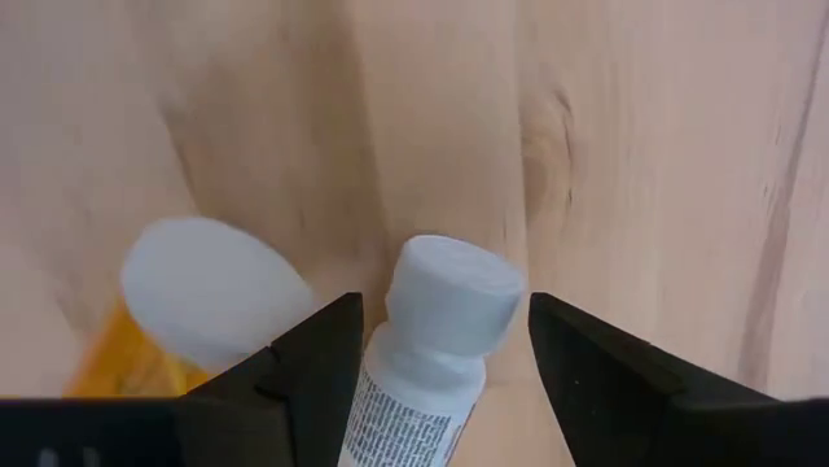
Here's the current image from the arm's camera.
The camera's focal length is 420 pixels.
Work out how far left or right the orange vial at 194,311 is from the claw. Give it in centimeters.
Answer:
5.8 centimeters left
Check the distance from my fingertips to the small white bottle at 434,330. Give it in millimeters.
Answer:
11 millimeters
